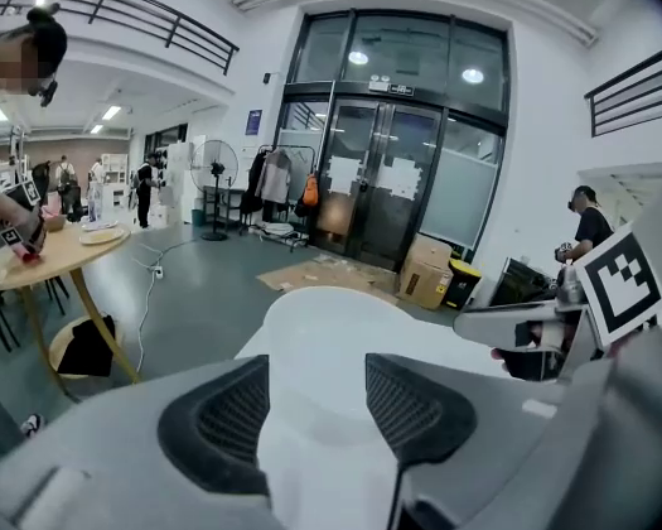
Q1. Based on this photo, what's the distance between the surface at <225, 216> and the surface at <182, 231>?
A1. 0.79 metres.

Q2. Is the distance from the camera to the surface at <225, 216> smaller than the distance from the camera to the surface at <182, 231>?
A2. No.

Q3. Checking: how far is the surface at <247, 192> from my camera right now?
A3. 2.63 metres.

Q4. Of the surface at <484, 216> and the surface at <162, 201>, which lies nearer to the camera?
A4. The surface at <484, 216>.

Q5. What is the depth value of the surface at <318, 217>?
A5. 3.06 metres.

